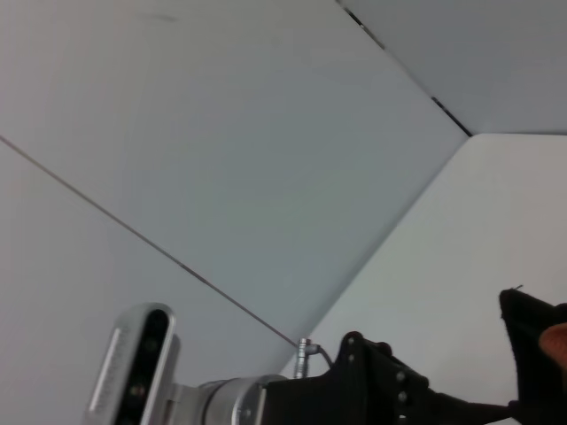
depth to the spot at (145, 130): 68.5 cm.
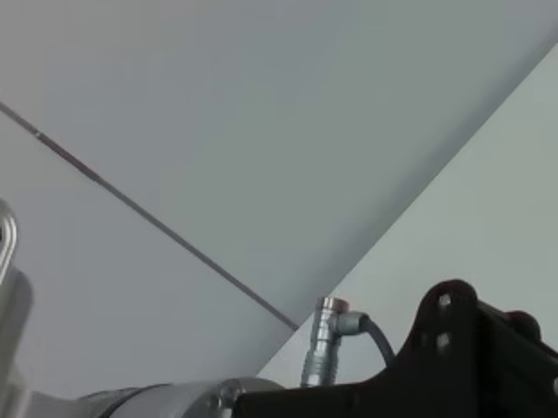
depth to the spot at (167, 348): 74.8 cm.
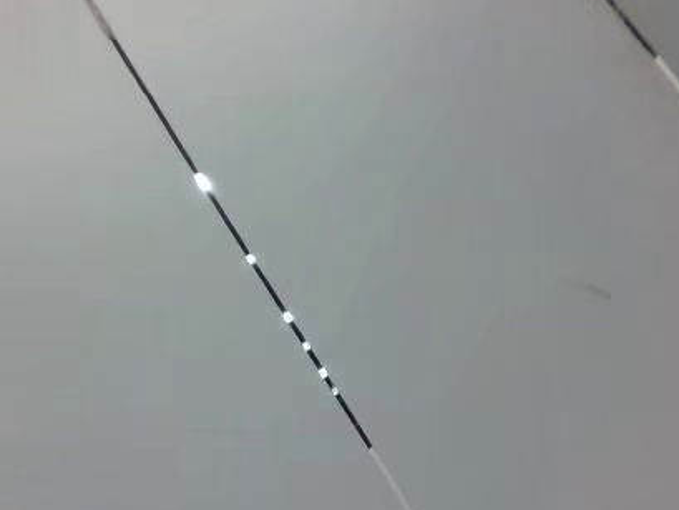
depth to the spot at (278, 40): 92.7 cm.
